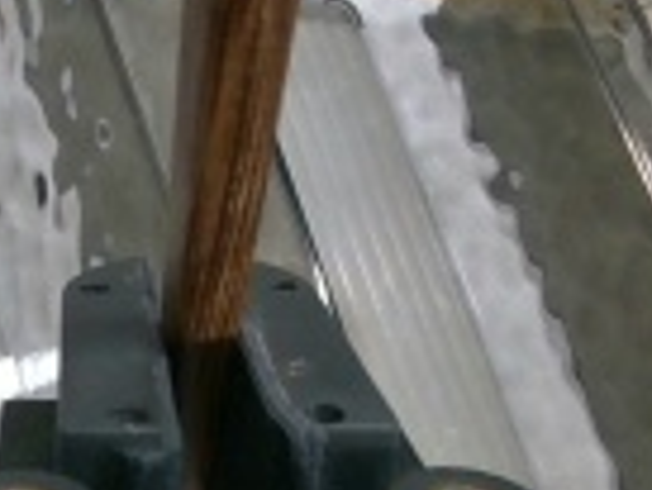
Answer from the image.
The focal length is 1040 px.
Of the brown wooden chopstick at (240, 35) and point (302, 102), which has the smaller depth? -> The brown wooden chopstick at (240, 35).
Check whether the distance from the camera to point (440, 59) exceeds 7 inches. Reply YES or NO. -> YES.
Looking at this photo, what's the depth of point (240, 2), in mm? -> ~75 millimeters.
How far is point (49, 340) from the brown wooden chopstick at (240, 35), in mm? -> ~171 millimeters.
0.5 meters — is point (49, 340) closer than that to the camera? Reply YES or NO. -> YES.
